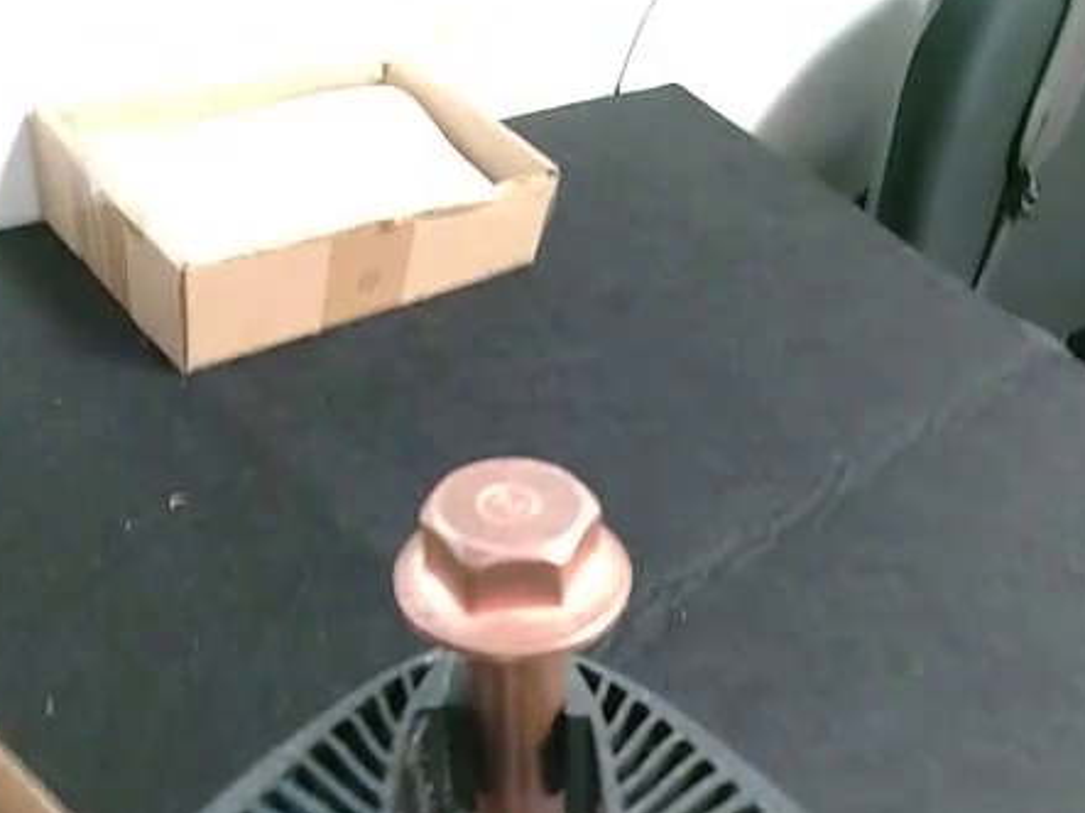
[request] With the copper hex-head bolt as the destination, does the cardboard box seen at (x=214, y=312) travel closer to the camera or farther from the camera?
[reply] closer
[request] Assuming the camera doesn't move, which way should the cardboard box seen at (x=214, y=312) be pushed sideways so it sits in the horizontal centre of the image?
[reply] right
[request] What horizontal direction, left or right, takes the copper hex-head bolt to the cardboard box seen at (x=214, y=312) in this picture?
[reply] left
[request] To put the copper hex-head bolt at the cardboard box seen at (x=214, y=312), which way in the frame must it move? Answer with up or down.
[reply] up
